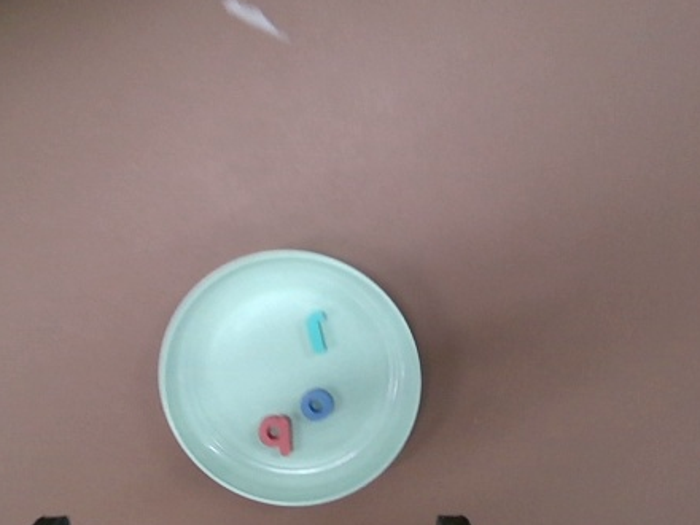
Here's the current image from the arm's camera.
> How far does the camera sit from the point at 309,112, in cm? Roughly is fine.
The depth is 47 cm.
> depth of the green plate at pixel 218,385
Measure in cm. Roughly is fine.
Estimated at 47 cm.
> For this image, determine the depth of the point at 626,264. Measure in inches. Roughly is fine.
It's about 19 in away.
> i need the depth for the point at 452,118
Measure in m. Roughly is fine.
0.47 m.
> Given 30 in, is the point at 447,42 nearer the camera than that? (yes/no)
yes
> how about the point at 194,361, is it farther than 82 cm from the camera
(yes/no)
no
